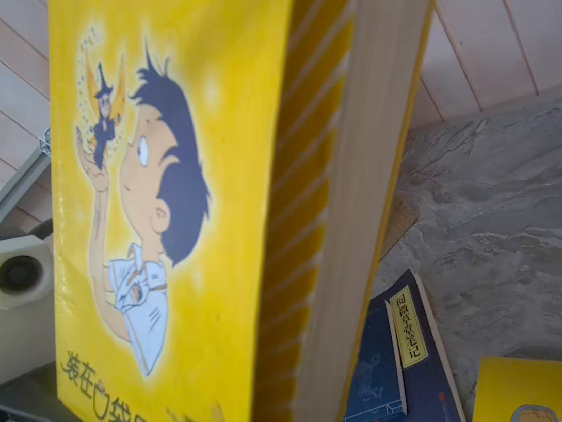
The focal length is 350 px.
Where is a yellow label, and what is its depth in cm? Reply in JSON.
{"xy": [414, 350], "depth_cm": 36.7}
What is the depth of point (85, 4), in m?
0.130
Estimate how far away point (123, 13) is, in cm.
11.1
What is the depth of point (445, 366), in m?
0.331
